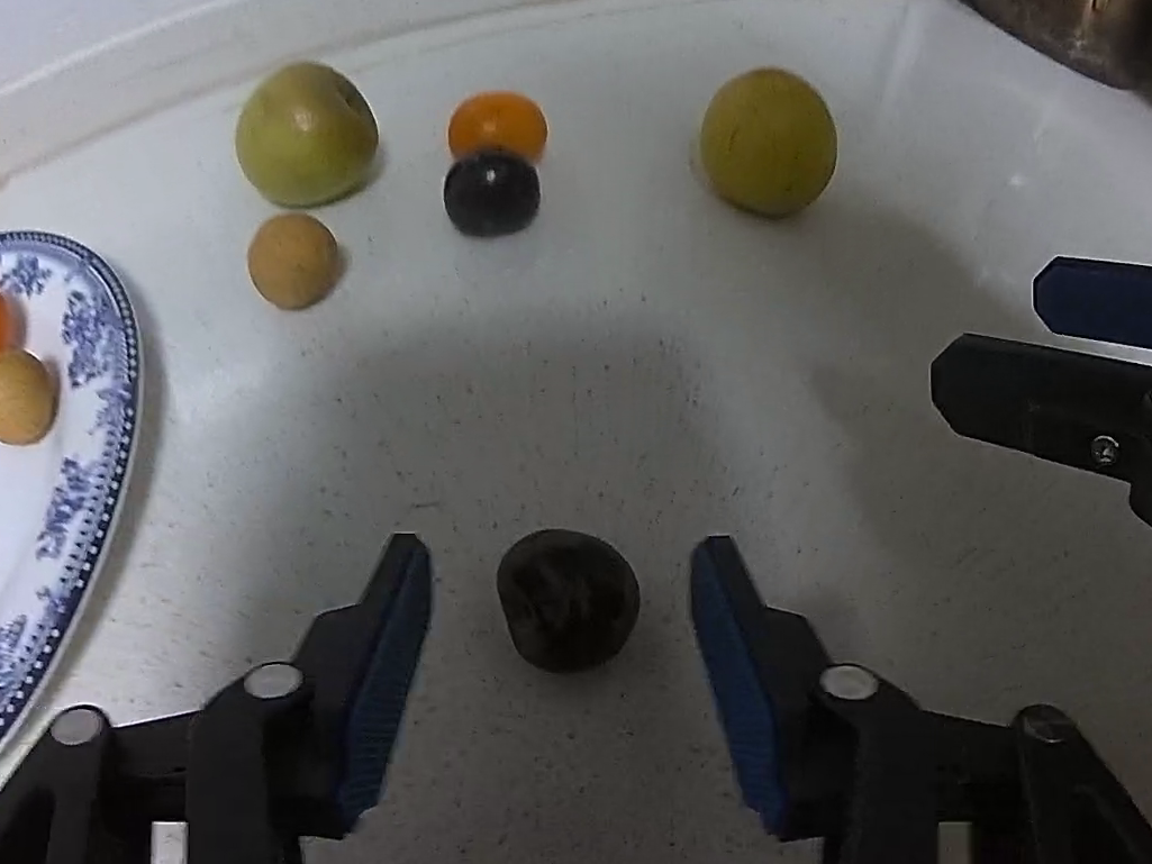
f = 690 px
<question>Ignore everything else; how wide is the dark wrinkled fruit near 565,600 in centimeters?</question>
<answer>2.6 centimeters.</answer>
<question>Please identify which of the white table near 794,400 and the dark wrinkled fruit near 565,600 is nearest the camera.</question>
<answer>The dark wrinkled fruit.</answer>
<question>Depth reading at the blue-patterned plate near 102,389 in centimeters?</question>
<answer>15.8 centimeters.</answer>
